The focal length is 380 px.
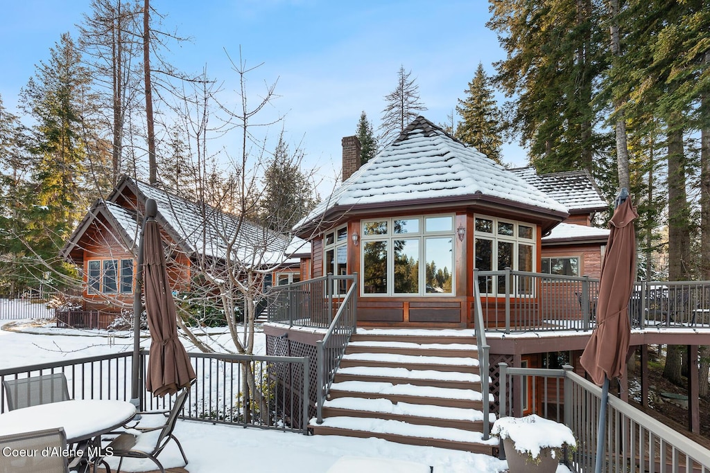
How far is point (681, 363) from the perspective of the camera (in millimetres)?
13797

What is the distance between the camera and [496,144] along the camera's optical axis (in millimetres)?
27469

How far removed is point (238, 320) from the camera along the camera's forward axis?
15977 millimetres

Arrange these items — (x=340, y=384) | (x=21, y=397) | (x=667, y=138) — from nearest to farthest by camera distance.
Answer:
(x=21, y=397) < (x=340, y=384) < (x=667, y=138)

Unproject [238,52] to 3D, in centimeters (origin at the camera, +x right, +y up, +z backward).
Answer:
(-198, 312, -643)

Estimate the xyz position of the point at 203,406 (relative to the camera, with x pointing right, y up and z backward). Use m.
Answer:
(-2.23, -2.51, -5.56)

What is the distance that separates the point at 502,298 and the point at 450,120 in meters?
24.0

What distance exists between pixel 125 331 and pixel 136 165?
27.8ft

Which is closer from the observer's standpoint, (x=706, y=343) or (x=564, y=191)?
(x=706, y=343)

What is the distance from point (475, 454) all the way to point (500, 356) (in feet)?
7.87

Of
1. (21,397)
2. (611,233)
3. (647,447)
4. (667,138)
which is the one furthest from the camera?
(667,138)

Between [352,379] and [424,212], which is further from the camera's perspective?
[424,212]

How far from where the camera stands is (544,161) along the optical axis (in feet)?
65.0

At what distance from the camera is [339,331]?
21.8 feet

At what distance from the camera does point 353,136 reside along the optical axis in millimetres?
15047

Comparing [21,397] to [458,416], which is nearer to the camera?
[21,397]

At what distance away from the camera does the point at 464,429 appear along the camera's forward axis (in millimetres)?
5031

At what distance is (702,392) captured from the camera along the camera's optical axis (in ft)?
40.8

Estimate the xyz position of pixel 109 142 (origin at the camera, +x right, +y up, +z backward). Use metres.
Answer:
(-5.29, 2.03, -8.14)

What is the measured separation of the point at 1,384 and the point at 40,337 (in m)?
12.6

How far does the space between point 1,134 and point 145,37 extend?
70.0 feet

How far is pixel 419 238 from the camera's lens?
857 centimetres

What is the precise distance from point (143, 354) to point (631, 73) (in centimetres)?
1338
